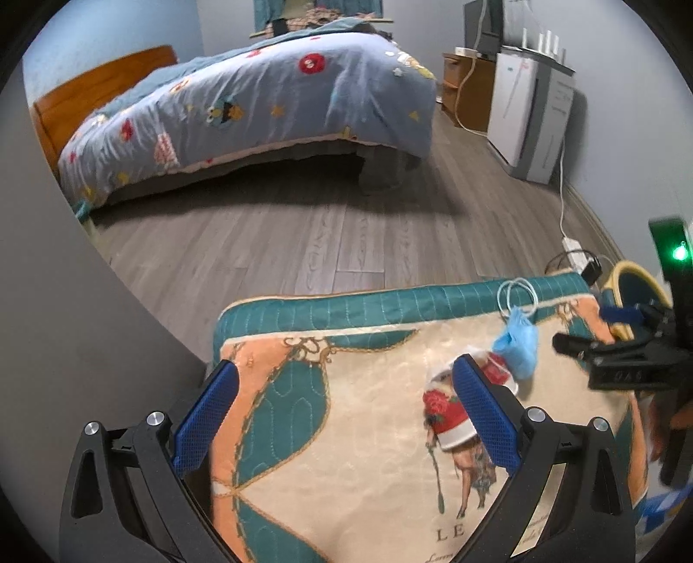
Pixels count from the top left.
Question: The spot at pixel (388,231) — depth? (Unit: m)
Answer: 0.73

Question: How far away from the viewer does the spot at pixel (239,187) sit? (Unit: m)
Answer: 0.94

Question: The spot at pixel (283,230) vs the spot at pixel (538,183): is the first one farther from the camera?
Answer: no

